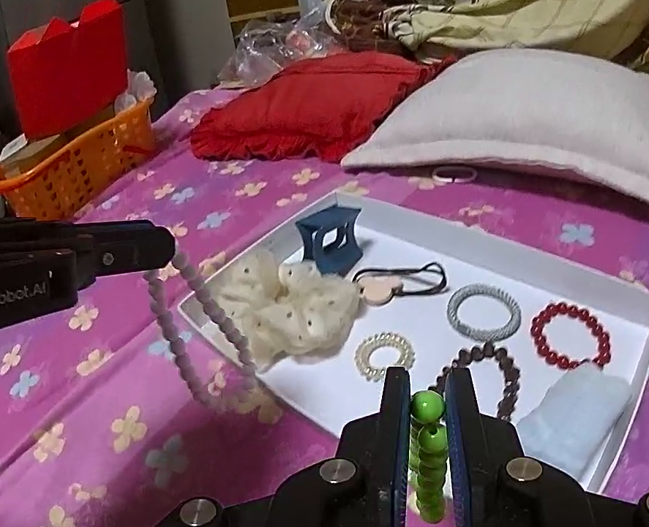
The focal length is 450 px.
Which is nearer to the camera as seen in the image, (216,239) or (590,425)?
(590,425)

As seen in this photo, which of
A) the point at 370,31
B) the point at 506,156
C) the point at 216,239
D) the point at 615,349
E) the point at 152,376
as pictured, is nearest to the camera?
the point at 615,349

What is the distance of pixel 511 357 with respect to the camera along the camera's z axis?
0.959 feet

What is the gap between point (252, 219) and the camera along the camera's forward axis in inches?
20.63

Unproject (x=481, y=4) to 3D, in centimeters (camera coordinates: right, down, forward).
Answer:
(32.4, -58.8, 84.5)

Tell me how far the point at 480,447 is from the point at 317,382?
0.819 ft

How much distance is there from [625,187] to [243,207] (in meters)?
0.436

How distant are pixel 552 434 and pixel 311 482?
195 millimetres

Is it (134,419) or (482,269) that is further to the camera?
(482,269)

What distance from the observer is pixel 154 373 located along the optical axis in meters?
0.362

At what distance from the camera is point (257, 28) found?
97.6 cm

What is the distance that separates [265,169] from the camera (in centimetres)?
62.8

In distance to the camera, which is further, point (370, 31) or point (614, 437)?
point (370, 31)

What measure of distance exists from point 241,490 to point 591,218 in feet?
1.342

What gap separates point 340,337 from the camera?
0.346 meters

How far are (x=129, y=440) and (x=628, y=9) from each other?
97.6 centimetres

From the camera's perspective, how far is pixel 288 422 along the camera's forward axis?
0.300m

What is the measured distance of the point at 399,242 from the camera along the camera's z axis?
0.432 metres

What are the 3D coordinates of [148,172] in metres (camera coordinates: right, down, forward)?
(-0.302, -0.149, 0.712)

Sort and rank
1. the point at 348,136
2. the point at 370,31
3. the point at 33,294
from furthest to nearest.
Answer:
the point at 370,31, the point at 348,136, the point at 33,294

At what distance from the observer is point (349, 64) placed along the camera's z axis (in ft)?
2.170

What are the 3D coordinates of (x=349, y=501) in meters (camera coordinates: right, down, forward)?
(0.003, 0.041, 0.071)

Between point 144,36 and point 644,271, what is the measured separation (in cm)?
162.6
